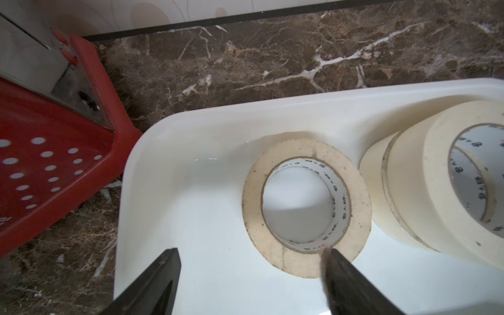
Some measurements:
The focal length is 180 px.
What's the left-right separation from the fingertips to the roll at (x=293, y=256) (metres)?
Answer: 0.04m right
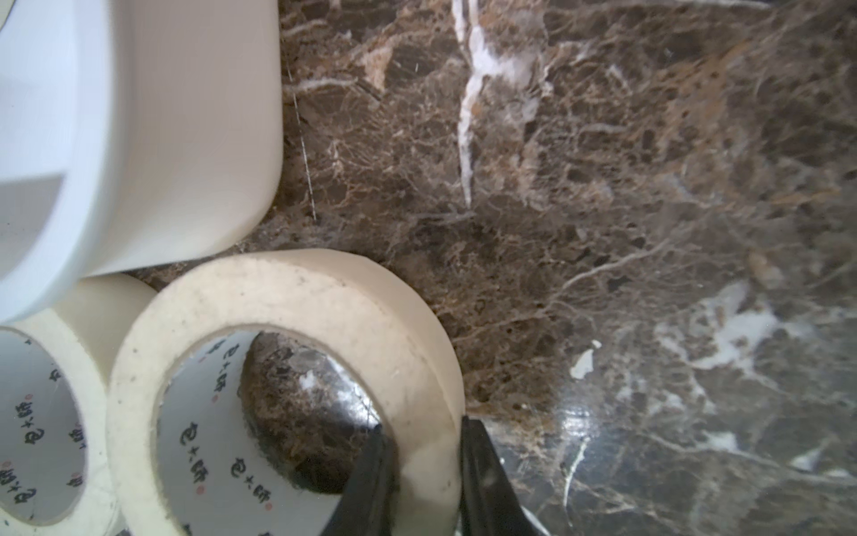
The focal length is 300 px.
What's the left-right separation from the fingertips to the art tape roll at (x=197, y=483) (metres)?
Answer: 0.08m left
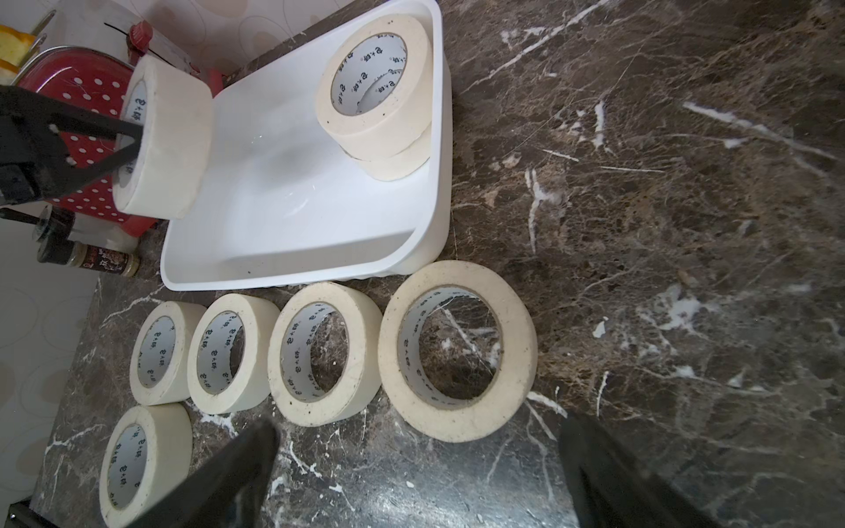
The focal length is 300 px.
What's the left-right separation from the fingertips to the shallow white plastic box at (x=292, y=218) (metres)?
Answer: 0.16m left
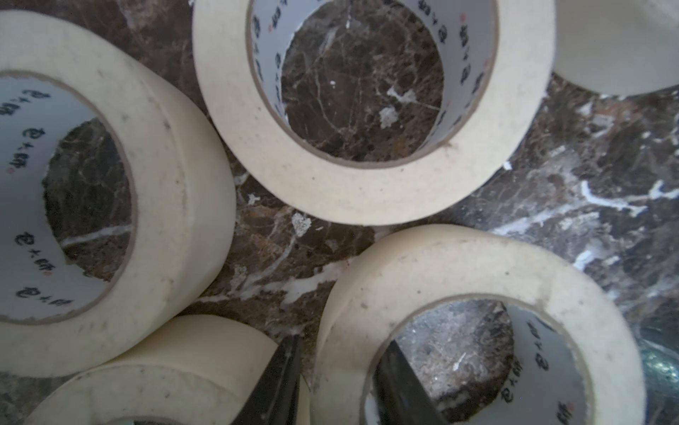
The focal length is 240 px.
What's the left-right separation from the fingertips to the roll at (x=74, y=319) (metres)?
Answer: 0.09m left
